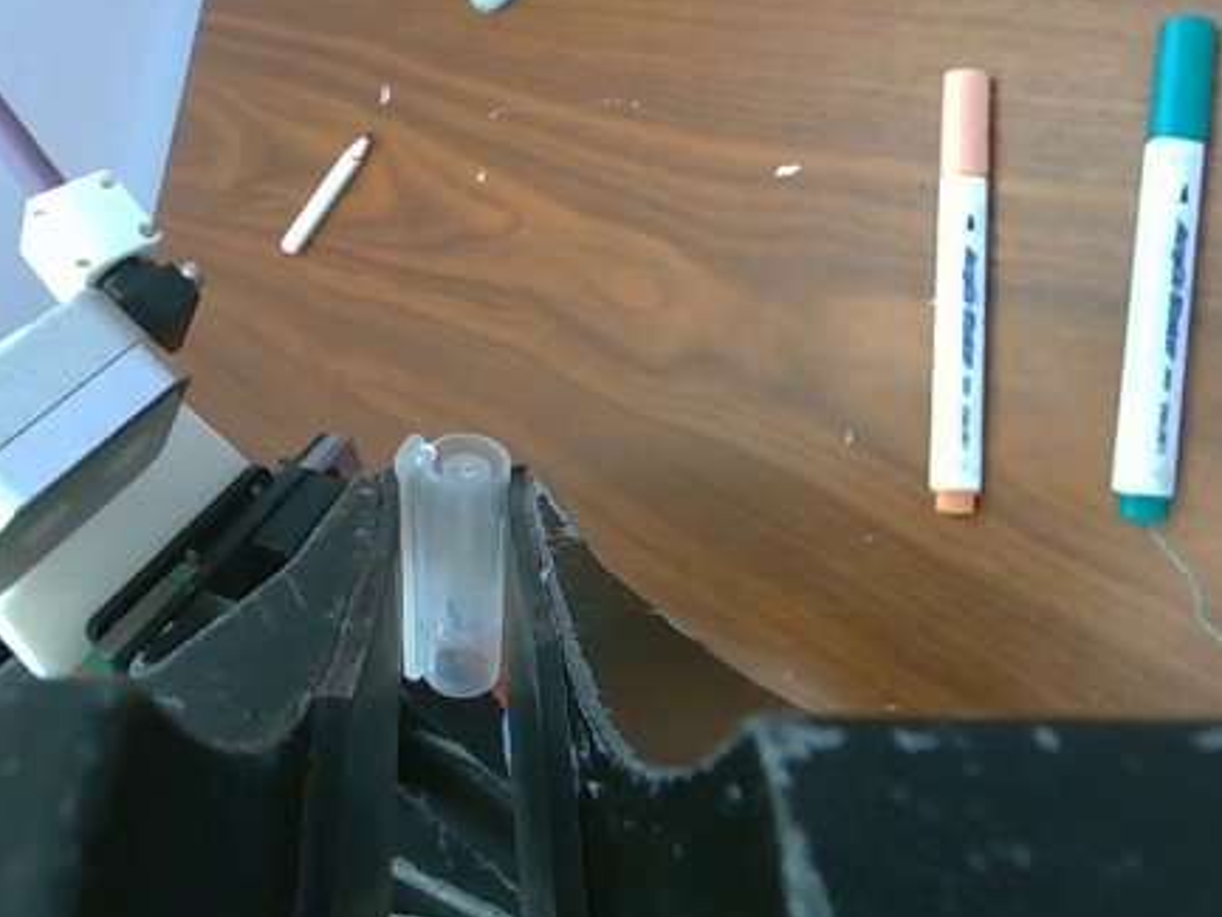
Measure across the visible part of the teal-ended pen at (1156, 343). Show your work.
Actual size ≈ 12.1 cm
Edges: (1140, 520), (1188, 17)
Apparent size = sqrt((1188 - 1140)^2 + (520 - 17)^2) = 505 px
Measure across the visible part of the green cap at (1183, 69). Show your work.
Actual size ≈ 2.9 cm
Edges: (1177, 137), (1189, 16)
Apparent size = sqrt((1189 - 1177)^2 + (137 - 16)^2) = 122 px
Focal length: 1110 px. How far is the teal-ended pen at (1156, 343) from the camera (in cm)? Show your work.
Depth = focal length * actual size / apparent size = 1110 * 12.1 / 505 = 26.6 cm
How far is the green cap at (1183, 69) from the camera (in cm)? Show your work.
Depth = focal length * actual size / apparent size = 1110 * 2.9 / 122 = 26.4 cm
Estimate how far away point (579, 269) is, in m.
0.42
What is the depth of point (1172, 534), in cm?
26.6
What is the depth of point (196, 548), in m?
0.22
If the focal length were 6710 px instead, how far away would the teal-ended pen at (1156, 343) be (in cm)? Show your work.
Depth = focal length * actual size / apparent size = 6710 * 12.1 / 505 = 160.8 cm
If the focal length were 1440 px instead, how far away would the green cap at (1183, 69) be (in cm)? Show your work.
Depth = focal length * actual size / apparent size = 1440 * 2.9 / 122 = 34.2 cm
